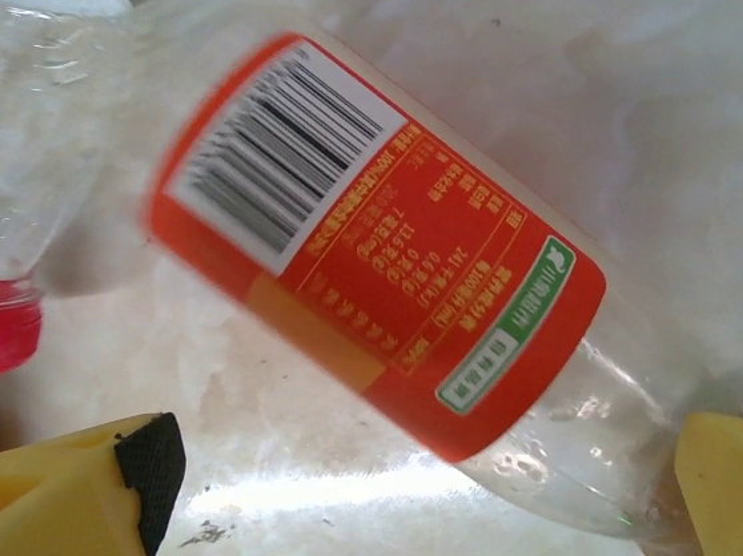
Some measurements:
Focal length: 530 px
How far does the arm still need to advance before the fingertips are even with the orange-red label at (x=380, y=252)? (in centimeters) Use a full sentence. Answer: Counting only the direction the gripper points, the orange-red label at (x=380, y=252) is ahead of the jaw tips by 0.8 centimeters.
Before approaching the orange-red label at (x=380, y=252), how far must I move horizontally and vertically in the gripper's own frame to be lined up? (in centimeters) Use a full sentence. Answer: To line the gripper up with the orange-red label at (x=380, y=252) in its own frame, it should move 0.8 centimeters to the left and 3.3 centimeters up.
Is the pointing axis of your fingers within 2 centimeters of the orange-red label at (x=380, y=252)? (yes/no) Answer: no
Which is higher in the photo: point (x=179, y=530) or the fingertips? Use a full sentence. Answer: The fingertips are higher in the photo.
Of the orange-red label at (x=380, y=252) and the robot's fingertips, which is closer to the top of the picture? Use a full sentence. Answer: The orange-red label at (x=380, y=252) is nearer the top of the picture than the robot's fingertips.
